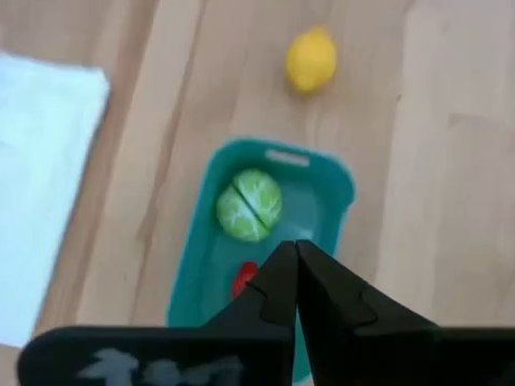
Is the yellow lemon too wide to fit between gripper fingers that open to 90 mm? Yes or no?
no
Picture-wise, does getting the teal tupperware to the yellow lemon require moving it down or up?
up
